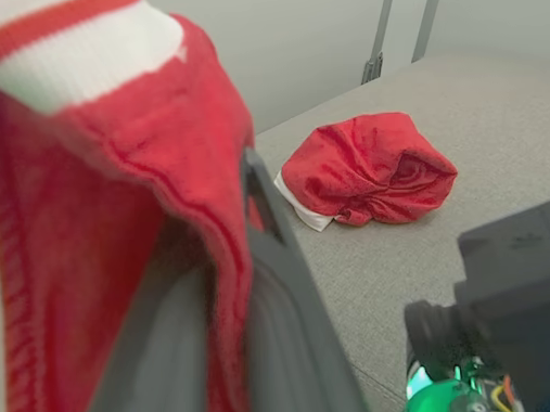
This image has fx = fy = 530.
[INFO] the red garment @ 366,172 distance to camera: 52.0 cm
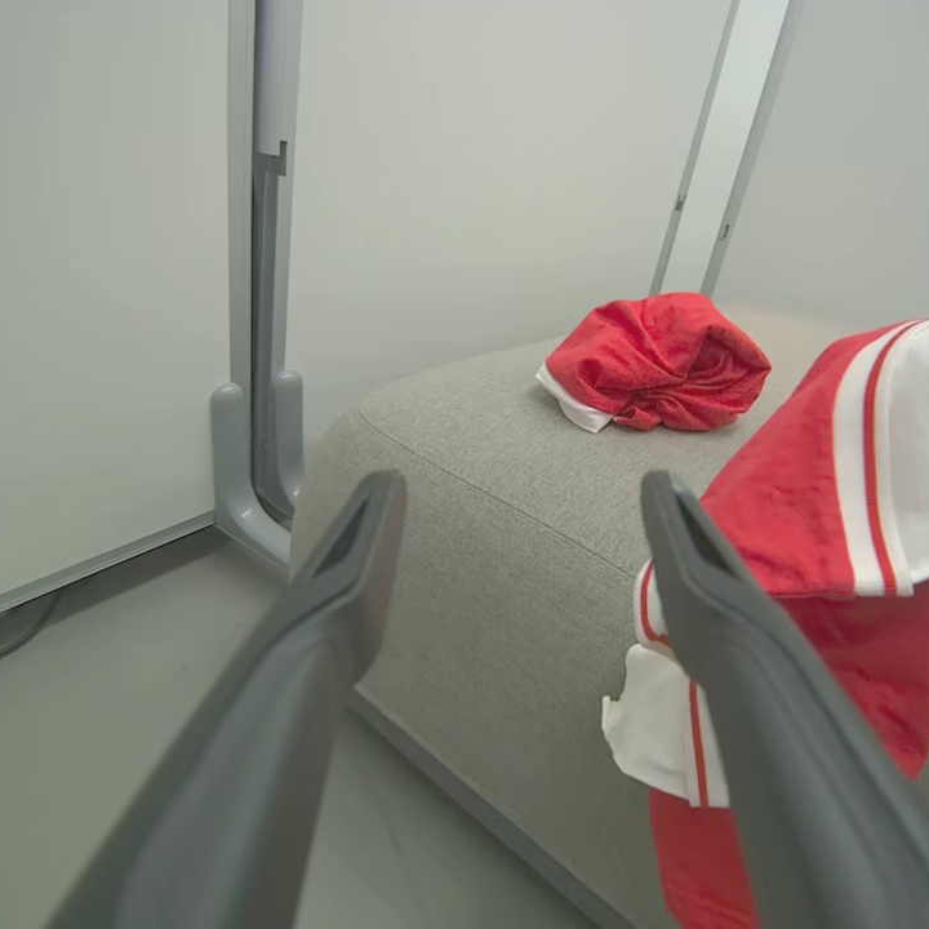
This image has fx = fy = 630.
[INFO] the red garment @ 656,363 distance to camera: 47.5 cm
